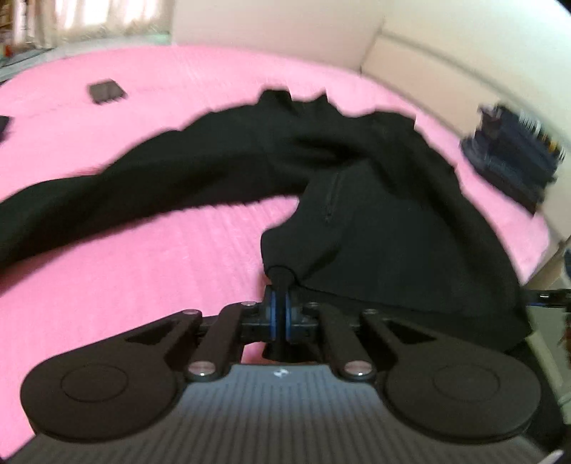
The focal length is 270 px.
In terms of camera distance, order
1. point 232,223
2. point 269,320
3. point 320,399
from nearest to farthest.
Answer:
point 320,399
point 269,320
point 232,223

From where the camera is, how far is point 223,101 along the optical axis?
0.471m

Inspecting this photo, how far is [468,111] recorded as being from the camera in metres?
1.019

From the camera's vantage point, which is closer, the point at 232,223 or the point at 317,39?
the point at 232,223

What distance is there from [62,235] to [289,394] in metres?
0.234

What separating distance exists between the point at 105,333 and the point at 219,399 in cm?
14.4

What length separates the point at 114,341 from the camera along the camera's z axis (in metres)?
0.068

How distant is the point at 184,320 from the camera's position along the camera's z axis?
0.308ft

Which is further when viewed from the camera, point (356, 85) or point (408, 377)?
point (356, 85)

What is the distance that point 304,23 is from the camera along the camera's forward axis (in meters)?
1.097

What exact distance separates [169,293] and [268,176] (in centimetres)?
15.1

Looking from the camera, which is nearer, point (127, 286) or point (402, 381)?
point (402, 381)

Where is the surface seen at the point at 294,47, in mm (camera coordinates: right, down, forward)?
(49, -1074, 1210)

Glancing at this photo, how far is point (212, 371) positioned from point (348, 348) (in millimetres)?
39

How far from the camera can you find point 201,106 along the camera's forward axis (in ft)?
1.408

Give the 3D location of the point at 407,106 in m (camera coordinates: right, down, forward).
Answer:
(0.565, -0.620, 1.035)

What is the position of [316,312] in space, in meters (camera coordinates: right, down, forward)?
(0.012, 0.029, 0.106)

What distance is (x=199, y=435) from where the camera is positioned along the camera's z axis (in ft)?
0.135

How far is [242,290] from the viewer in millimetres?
203

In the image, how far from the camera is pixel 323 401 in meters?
0.053

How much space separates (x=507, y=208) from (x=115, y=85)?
1081 mm

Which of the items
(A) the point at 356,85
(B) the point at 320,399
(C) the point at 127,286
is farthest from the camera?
(A) the point at 356,85

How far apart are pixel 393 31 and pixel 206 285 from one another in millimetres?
1867
